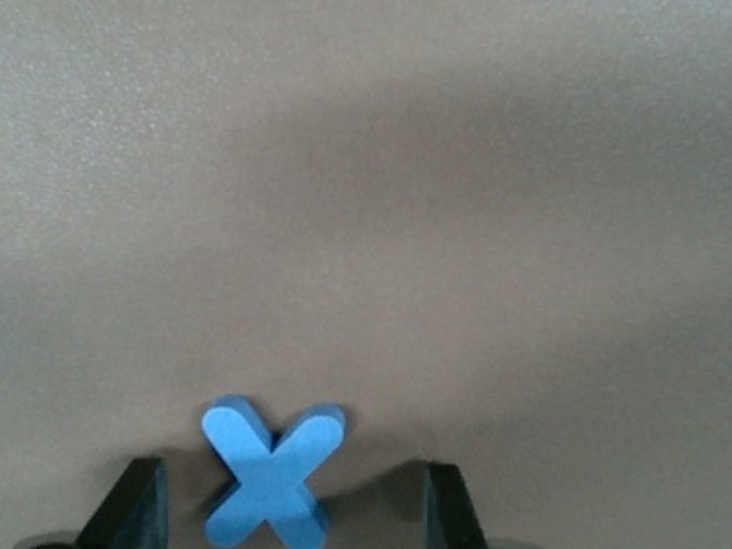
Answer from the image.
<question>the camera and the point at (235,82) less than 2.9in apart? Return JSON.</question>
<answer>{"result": false}</answer>
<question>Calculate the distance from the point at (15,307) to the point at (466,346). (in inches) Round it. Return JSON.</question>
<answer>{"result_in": 4}</answer>
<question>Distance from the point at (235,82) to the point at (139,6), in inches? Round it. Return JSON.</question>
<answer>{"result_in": 1}</answer>
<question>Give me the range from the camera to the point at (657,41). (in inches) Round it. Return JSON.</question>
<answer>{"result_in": 6}</answer>
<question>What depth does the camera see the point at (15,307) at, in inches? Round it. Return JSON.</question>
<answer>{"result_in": 6}</answer>
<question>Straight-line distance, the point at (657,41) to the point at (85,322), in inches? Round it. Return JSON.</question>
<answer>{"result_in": 5}</answer>
